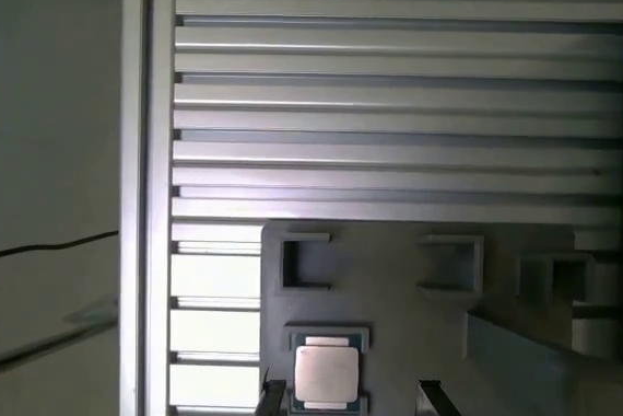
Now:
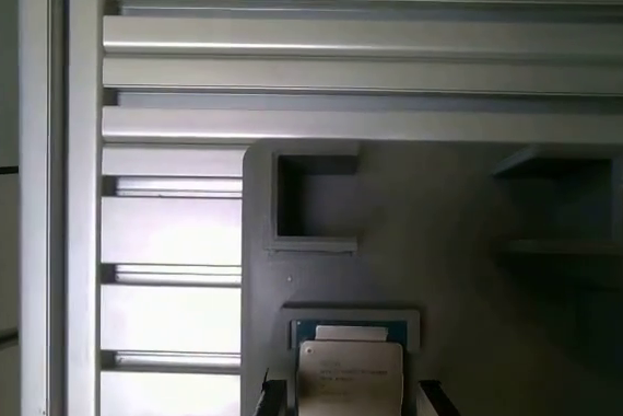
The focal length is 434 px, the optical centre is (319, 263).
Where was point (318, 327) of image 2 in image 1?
[307, 338]
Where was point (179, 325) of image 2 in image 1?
[220, 335]
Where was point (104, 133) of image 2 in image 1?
[173, 213]
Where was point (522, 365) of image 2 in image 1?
[436, 361]
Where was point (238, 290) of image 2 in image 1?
[258, 314]
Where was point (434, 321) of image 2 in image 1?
[380, 333]
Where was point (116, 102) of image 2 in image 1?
[180, 194]
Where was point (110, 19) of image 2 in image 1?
[177, 142]
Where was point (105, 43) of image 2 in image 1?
[174, 157]
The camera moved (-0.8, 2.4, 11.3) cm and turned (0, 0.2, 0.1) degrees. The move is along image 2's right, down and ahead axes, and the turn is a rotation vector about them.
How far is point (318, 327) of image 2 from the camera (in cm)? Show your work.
Match in image 1: (307, 338)
Lens distortion: small
Without the rotation = (307, 338) rotated by (0, -0.2, -0.1) degrees = (306, 338)
Parallax in x = 306 − 318 = -12 px
Pixels from centre = 306 − 319 = -13 px
Depth = (focal length × move right − pixels from centre × move ahead) / parallax = (434 × (-0.8) − (-13) × 11.3) / (-12) = (-347.2 − (-146.9)) / (-12) = -200.3 / (-12) = 16.7 cm
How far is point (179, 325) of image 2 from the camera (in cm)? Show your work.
Match in image 1: (220, 335)
Lens distortion: small
Without the rotation = (220, 335) rotated by (0, -0.2, -0.1) degrees = (219, 335)
Parallax in x = 219 − 179 = 40 px
Pixels from centre = 219 − 319 = -100 px
Depth = (focal length × move right − pixels from centre × move ahead) / parallax = (434 × (-0.8) − (-100) × 11.3) / 40 = (-347.2 − (-1130)) / 40 = 782.8 / 40 = 19.6 cm
